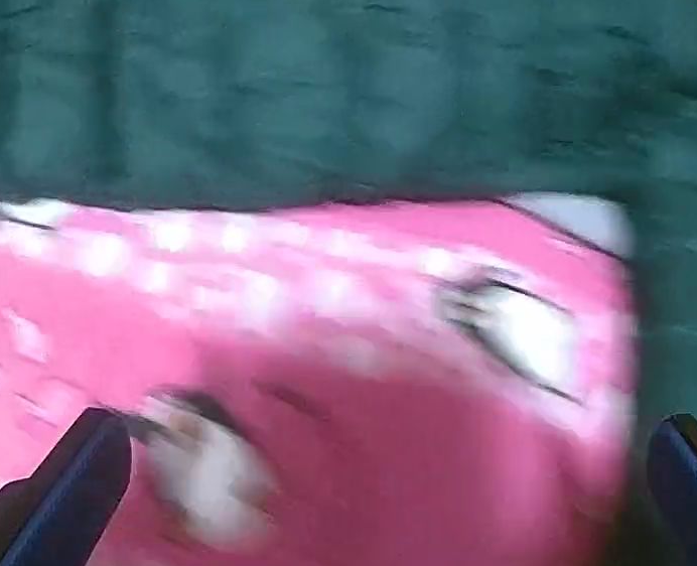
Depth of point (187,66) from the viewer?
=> About 8.1 in
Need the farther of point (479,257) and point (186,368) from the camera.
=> Point (479,257)
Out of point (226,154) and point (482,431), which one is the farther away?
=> Point (226,154)
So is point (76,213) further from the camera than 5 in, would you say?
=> Yes
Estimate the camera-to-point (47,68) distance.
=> About 7.8 in
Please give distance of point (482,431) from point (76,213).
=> About 6.4 in
